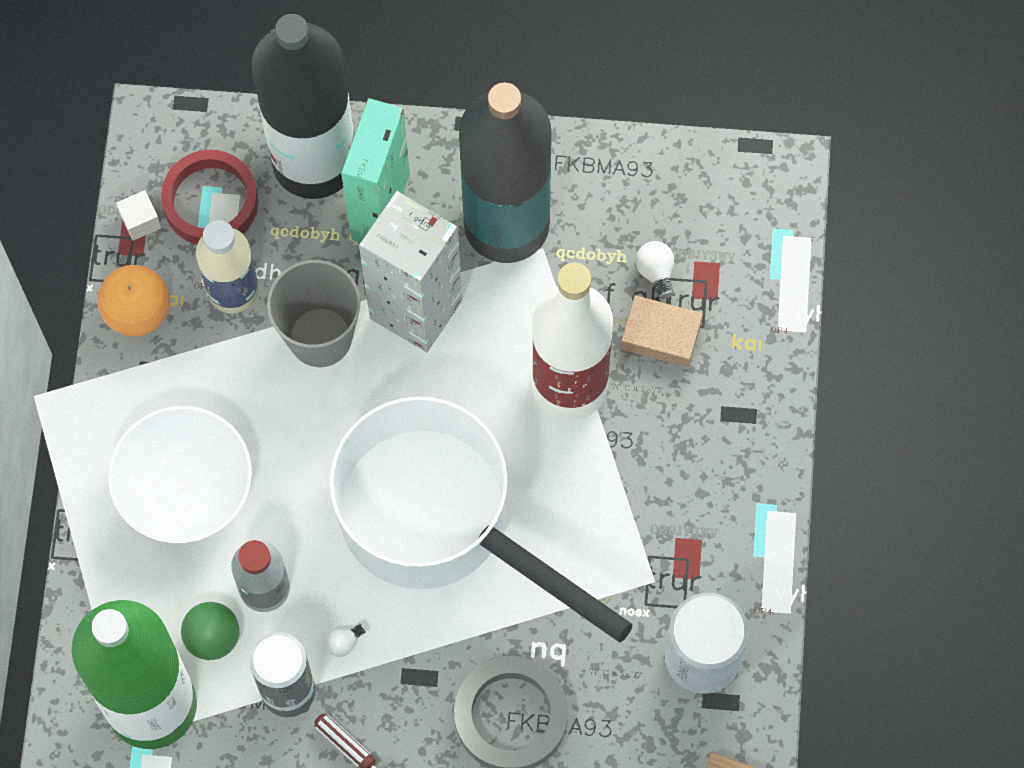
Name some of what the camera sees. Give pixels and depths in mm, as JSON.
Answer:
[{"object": "bottle", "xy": [227, 267], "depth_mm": 2920}, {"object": "ball", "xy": [210, 631], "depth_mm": 2862}]

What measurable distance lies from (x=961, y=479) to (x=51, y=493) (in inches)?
47.18

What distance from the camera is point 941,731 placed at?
3.829m

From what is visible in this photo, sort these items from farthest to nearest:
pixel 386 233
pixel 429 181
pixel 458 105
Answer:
1. pixel 458 105
2. pixel 429 181
3. pixel 386 233

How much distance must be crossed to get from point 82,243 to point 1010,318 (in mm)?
1255

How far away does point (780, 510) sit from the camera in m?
2.956

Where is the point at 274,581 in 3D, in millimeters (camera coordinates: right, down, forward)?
(-226, 188, 2848)

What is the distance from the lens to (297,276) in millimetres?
2953

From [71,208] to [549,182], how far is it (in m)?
1.307

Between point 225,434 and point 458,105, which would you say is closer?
point 225,434

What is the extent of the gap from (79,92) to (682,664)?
64.95 inches

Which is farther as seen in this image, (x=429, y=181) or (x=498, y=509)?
(x=429, y=181)

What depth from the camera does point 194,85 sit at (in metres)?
4.125

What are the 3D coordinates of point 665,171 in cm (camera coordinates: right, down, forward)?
(15.8, -21.8, 307.3)

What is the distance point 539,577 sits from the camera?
282.6 cm

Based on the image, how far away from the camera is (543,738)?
285.9 centimetres

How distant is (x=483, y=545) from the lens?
2.855 m

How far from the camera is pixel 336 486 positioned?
289.9 cm
